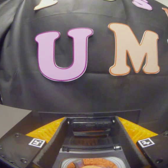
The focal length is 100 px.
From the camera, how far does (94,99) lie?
0.478m

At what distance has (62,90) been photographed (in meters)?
0.477

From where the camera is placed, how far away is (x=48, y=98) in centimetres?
49.3

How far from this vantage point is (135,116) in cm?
28.0

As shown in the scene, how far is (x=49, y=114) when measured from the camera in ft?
0.913

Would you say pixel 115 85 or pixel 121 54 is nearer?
pixel 121 54

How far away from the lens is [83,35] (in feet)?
1.265

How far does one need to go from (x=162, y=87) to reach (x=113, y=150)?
0.498m

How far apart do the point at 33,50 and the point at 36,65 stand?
9.6cm

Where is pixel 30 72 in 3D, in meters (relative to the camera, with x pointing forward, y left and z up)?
(0.466, 0.291, 0.070)

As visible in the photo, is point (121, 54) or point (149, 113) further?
point (149, 113)

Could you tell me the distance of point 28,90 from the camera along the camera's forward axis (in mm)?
489

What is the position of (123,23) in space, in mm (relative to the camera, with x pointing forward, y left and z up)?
(378, -196, 367)

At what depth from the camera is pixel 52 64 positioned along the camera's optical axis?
0.442m

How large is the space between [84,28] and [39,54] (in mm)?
262

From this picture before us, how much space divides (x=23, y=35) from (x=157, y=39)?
0.789m

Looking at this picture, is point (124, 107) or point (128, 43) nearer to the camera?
point (128, 43)
